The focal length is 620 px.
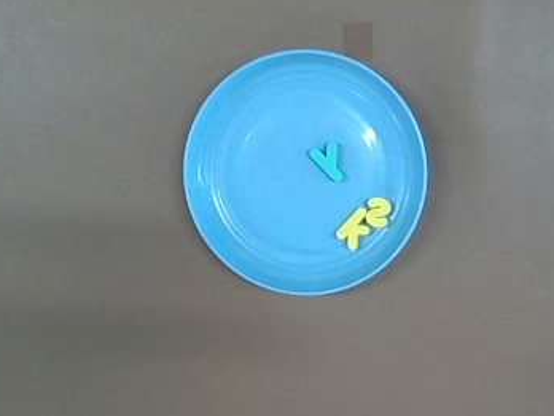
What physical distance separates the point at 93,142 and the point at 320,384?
0.29m

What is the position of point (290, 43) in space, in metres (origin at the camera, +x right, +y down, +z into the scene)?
(0.012, -0.134, 0.519)

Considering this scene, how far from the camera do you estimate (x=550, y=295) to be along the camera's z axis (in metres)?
0.52

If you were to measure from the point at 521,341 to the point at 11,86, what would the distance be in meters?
0.49

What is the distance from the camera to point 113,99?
0.54 meters

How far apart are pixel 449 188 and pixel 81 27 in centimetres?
33.3

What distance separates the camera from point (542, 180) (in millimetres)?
507

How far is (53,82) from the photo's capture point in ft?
1.78

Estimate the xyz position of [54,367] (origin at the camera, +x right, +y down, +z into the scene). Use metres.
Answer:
(-0.200, 0.145, 0.571)

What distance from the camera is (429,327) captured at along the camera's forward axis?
1.737ft

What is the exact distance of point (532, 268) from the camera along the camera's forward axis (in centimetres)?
51.4

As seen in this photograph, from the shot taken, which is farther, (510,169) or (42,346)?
(42,346)

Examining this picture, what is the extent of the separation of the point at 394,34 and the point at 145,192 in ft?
0.81

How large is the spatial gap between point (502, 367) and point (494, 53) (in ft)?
0.89

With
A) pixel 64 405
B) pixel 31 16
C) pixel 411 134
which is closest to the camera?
pixel 411 134

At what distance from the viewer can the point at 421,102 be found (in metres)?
0.51

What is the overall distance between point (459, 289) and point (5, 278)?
1.314 feet

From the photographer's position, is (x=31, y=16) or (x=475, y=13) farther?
(x=31, y=16)

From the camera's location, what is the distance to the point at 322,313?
53.9 centimetres

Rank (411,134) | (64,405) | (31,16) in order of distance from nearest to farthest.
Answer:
(411,134)
(31,16)
(64,405)

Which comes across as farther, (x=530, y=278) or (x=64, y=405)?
(x=64, y=405)

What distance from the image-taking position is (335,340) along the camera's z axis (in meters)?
0.54

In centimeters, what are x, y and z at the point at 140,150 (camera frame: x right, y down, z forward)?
(-11.4, -4.7, 54.2)
